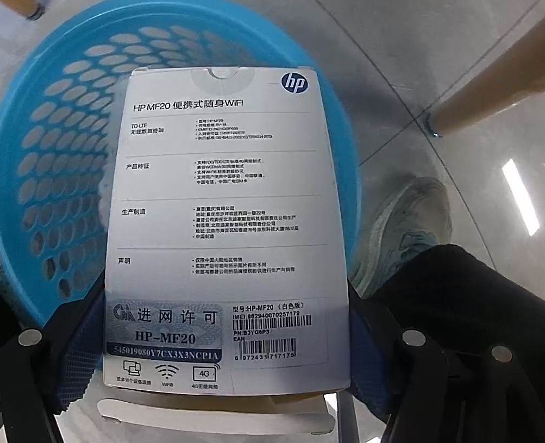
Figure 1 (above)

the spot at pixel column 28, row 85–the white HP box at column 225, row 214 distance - 7.9 inches
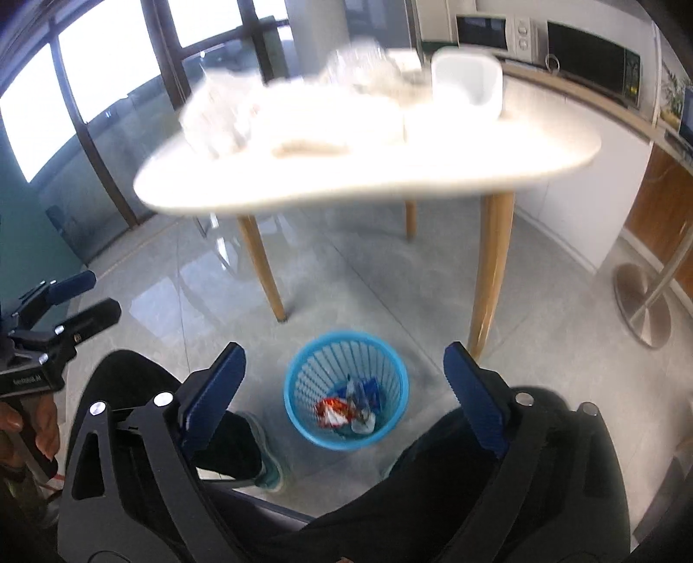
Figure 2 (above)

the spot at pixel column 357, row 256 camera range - 44.8 inches
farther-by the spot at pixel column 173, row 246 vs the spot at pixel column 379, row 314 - 21.7 inches
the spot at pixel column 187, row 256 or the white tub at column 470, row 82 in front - the white tub at column 470, row 82
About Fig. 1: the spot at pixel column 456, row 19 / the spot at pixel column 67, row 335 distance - 22.8 inches
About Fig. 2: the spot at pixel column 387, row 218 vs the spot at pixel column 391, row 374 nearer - the spot at pixel column 391, row 374
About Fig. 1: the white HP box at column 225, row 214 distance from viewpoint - 3.9 inches
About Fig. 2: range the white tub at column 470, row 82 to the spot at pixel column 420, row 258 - 36.8 inches
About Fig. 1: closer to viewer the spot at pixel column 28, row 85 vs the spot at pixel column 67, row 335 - the spot at pixel column 67, row 335
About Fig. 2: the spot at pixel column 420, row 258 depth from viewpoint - 42.4 inches
